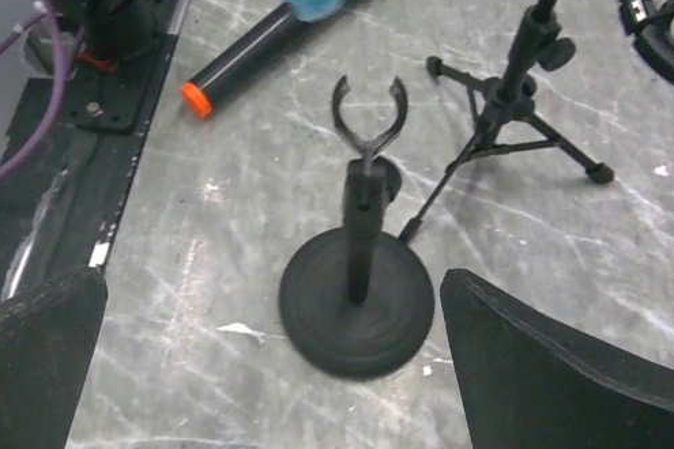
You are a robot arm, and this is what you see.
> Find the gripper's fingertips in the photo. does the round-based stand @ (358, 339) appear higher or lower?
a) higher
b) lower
b)
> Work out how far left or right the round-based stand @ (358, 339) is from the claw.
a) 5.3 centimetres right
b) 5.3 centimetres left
a)
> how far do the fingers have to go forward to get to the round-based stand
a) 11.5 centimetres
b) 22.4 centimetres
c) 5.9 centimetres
a)
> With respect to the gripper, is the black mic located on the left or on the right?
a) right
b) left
b)
